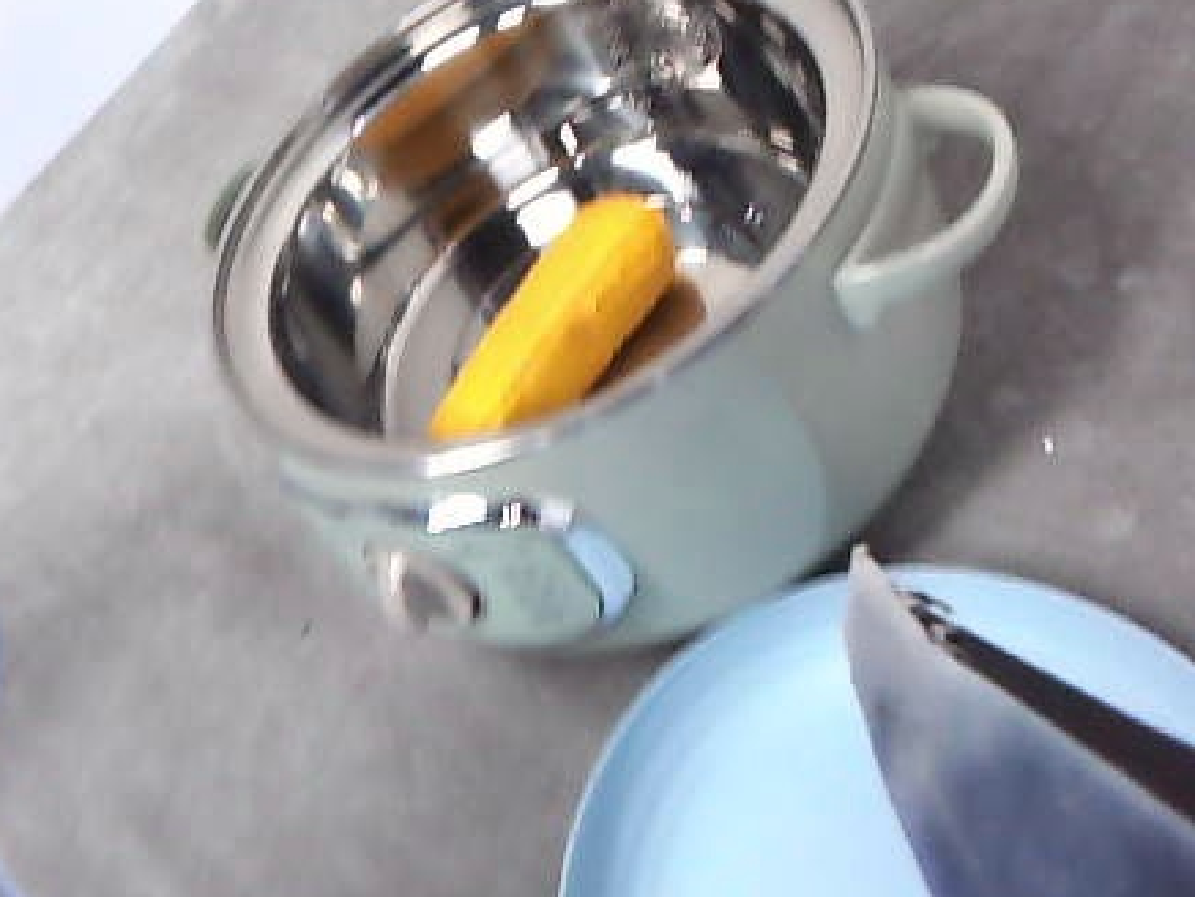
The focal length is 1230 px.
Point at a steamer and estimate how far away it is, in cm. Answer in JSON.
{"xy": [767, 463], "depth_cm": 36.2}
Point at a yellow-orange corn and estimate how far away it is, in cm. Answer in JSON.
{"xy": [567, 307], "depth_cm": 42.5}
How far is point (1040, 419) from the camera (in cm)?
41.9
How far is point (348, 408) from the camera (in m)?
0.45
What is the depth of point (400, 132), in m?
0.48
